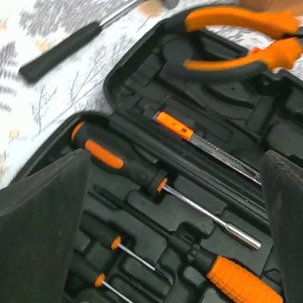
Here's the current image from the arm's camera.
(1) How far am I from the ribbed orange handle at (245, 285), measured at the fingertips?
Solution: 17.5 cm
